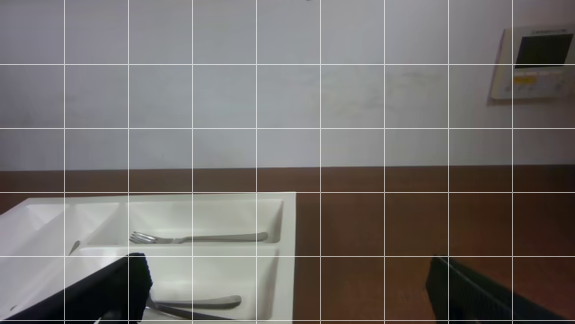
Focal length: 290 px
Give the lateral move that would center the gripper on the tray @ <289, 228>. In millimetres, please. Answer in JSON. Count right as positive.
{"right_mm": 4}

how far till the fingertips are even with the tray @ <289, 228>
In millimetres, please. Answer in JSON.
{"value_mm": 218}

